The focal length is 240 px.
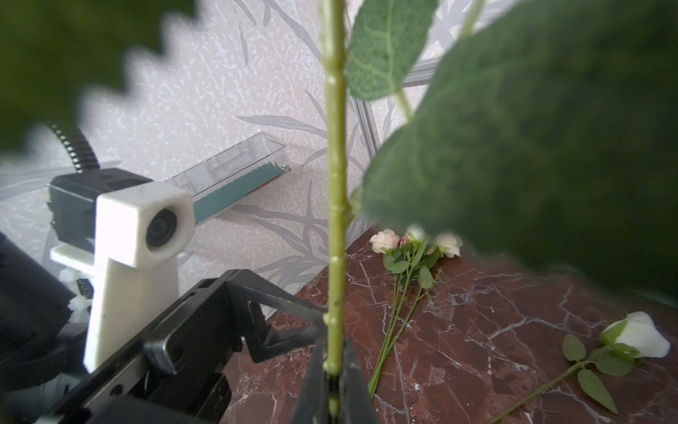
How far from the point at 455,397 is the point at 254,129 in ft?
2.100

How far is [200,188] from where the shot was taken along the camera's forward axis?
0.530 m

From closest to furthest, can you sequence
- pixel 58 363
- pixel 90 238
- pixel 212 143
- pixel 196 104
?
pixel 90 238 → pixel 58 363 → pixel 196 104 → pixel 212 143

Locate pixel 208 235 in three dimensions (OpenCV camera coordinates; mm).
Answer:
(-322, 53, 574)

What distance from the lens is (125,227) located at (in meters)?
0.097

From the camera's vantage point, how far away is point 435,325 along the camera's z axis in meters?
0.496

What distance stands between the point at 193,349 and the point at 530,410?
472 millimetres

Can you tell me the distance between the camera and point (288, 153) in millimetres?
640

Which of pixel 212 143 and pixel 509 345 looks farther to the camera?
pixel 212 143

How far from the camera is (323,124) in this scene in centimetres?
67.8

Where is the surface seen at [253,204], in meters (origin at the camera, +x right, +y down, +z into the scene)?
(-0.227, -0.019, 0.619)

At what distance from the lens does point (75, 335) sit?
0.144m

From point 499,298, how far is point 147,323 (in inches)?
22.59

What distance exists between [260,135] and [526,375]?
2.209ft

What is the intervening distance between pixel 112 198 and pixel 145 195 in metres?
0.012

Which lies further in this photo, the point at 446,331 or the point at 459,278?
the point at 459,278

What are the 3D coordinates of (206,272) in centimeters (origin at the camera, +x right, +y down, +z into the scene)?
(-33.7, 14.2, 59.2)

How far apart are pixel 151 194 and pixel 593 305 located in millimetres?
644

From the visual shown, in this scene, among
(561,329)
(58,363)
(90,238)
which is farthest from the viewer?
(561,329)

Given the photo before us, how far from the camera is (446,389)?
410mm

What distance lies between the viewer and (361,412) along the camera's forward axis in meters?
0.060

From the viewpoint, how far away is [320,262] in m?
0.802

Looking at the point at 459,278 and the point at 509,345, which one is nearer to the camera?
the point at 509,345
